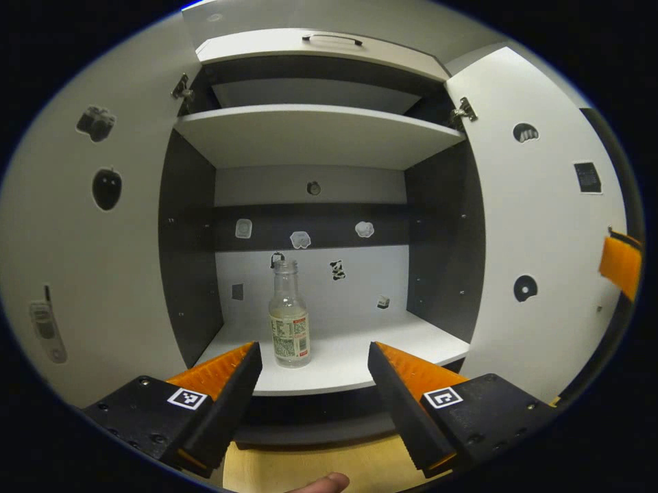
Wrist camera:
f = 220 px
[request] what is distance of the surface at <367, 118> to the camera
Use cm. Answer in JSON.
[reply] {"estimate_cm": 27.5}
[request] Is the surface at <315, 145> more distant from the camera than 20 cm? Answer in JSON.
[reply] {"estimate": true}
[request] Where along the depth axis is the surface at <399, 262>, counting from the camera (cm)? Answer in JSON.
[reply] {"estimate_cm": 53.1}
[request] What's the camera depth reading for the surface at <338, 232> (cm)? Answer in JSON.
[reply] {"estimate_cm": 50.2}
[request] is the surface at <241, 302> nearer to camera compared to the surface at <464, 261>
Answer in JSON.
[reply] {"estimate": false}
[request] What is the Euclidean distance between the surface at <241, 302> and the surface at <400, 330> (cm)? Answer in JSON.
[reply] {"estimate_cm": 37.1}
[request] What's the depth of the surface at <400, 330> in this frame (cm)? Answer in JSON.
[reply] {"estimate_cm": 43.5}
